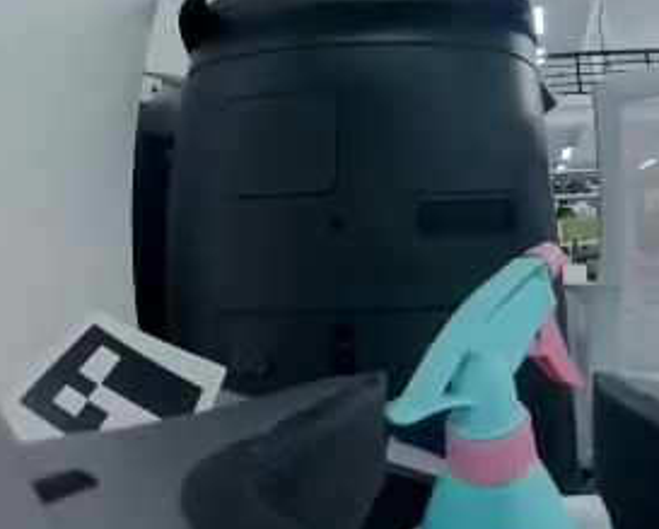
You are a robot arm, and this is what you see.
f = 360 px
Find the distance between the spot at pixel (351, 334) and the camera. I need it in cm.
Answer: 41.5
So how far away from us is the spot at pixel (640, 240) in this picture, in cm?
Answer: 38.6
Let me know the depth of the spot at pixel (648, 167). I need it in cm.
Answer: 34.3
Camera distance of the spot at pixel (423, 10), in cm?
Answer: 36.7
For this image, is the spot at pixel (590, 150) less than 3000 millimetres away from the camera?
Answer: no
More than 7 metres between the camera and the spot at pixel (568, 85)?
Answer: no
